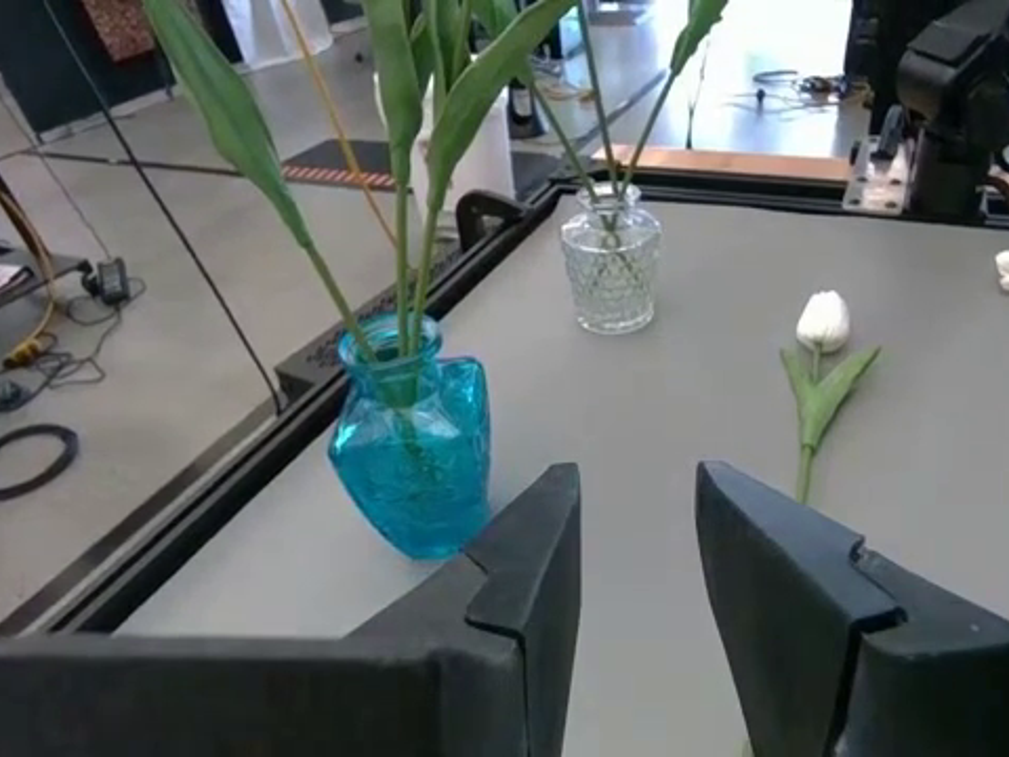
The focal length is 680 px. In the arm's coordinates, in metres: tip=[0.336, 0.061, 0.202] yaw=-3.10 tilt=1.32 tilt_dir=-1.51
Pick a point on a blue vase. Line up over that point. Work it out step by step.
Blue vase: pixel (415, 453)
Spot straight below the gripper: below the image
Offset right in the image ≈ -0.090 m
Offset up in the image ≈ 0.155 m
Image right, in the arm's axes = (cos(yaw), sin(yaw)) = (cos(-3.10), sin(-3.10)) = (-0.999, -0.042)
Image up, in the arm's axes = (-sin(yaw), cos(yaw)) = (0.042, -0.999)
Move = offset right × image right + offset up × image up = -0.090 × (-0.999, -0.042) + 0.155 × (0.042, -0.999) = (0.096, -0.151) m
Goal = tip + move = (0.336, 0.061) + (0.096, -0.151) = (0.432, -0.090) m
Distance to move = √(0.096² + (-0.151)²) = 0.179 m
Lined up to begin with (within 0.02 m)? 0.179 ≥ 0.02, so no
